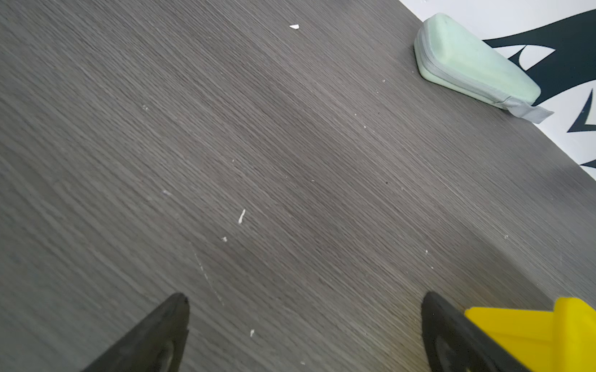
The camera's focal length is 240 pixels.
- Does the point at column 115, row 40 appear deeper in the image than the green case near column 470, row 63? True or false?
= False.
